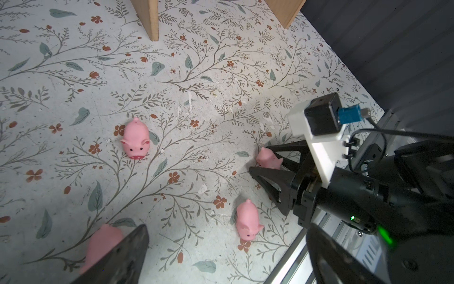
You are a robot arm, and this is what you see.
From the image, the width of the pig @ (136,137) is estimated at 3.3 cm.
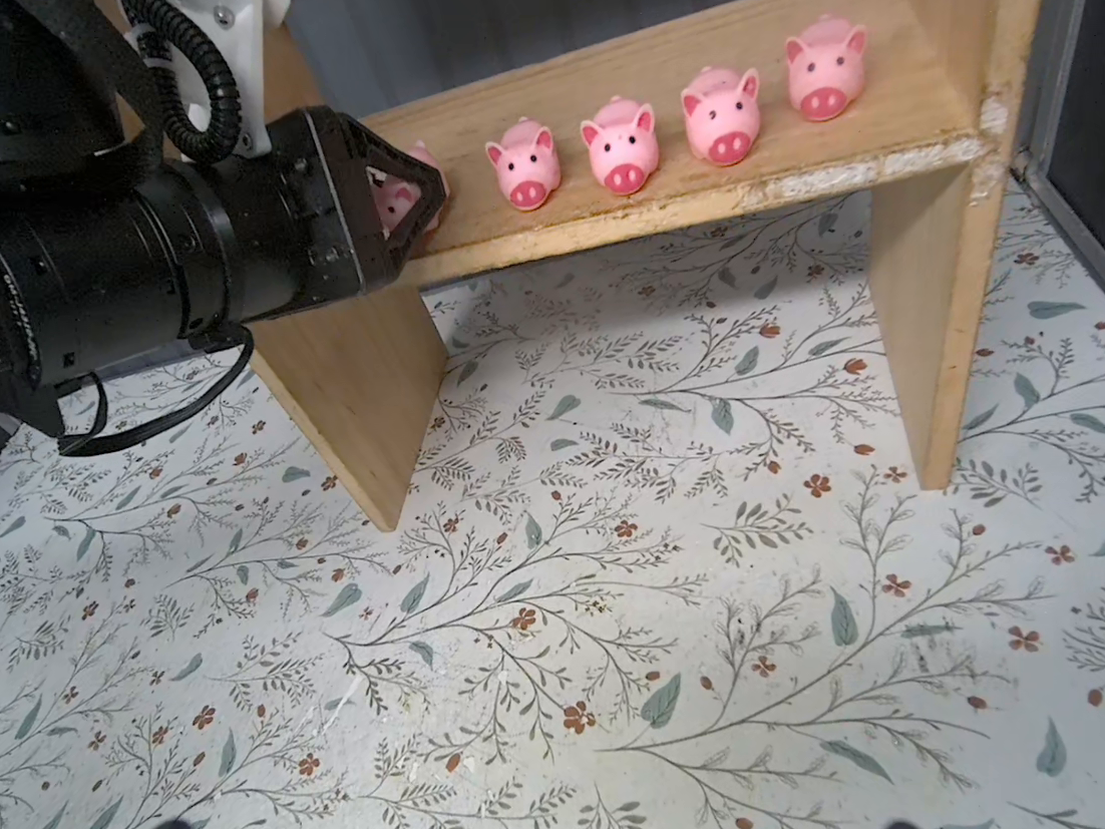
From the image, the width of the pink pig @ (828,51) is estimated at 3.0 cm.
